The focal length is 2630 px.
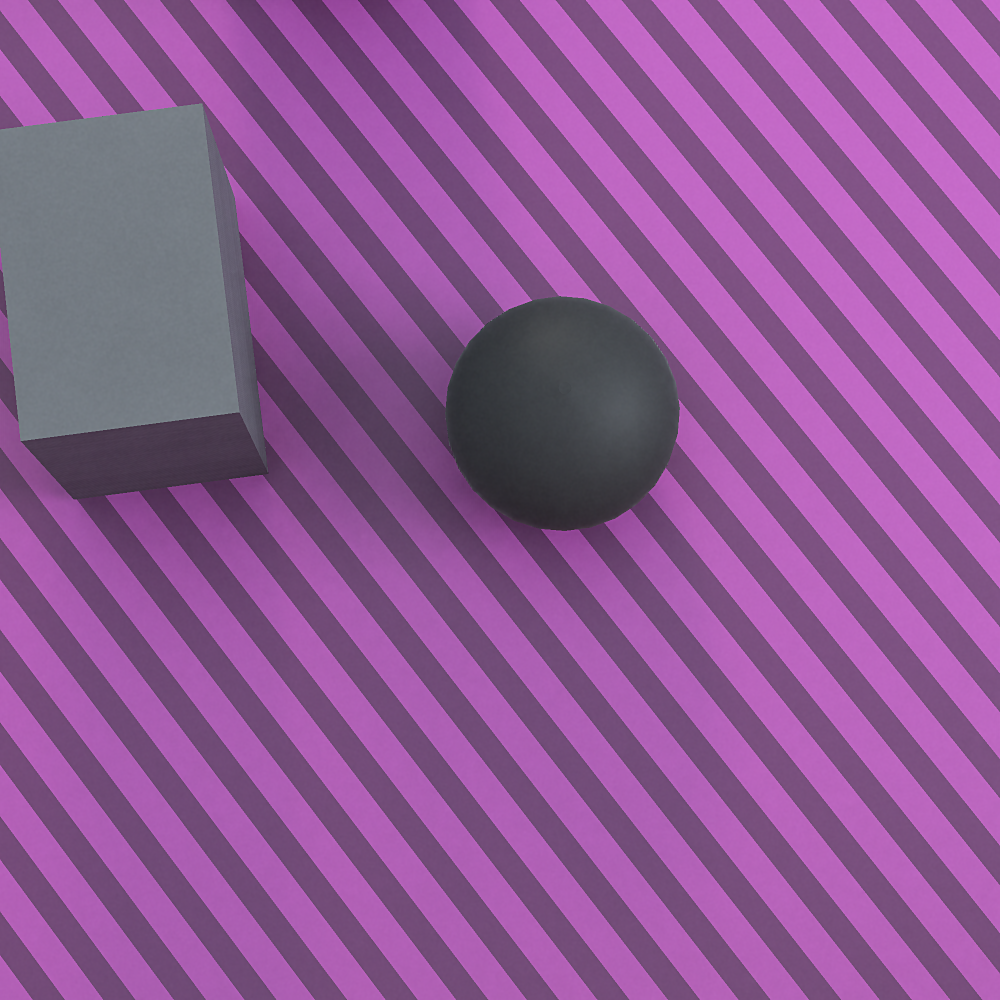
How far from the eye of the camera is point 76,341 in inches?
17.60

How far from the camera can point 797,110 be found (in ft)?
1.683

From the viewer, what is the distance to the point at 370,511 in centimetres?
49.9

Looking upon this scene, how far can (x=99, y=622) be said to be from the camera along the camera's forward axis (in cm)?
49.6

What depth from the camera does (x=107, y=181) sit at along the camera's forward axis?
0.452 metres

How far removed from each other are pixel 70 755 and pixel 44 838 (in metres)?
0.016

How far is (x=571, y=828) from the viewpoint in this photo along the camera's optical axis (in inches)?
19.24

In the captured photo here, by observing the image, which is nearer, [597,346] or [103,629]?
[597,346]

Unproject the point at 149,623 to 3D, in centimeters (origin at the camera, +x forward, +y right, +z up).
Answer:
(49.5, -6.6, -2.3)

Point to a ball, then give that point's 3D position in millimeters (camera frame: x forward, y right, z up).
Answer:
[562,413], at (459, 11, 15)

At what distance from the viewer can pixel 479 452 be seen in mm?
467

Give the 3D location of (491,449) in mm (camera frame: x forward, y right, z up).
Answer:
(465, -2, 9)

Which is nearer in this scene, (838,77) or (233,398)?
(233,398)

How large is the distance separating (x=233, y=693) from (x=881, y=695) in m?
0.122

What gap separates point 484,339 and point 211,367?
5.3 cm

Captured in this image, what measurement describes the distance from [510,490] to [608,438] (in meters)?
0.021

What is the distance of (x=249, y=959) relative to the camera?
0.485 metres
